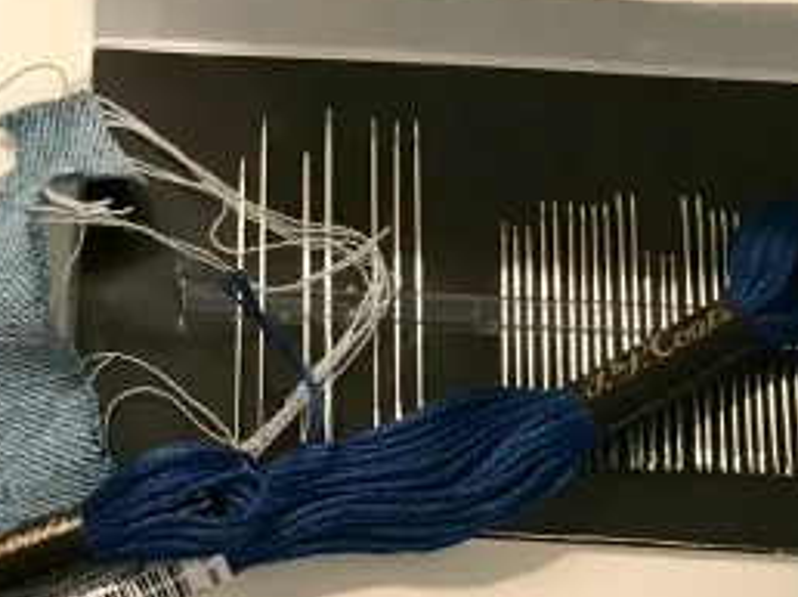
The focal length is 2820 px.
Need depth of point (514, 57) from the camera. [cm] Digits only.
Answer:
44
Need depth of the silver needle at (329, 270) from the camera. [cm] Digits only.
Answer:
43
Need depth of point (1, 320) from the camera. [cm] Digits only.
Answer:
43
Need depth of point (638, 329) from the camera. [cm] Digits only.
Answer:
43
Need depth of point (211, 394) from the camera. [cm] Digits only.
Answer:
43
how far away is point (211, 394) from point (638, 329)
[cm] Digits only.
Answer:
7
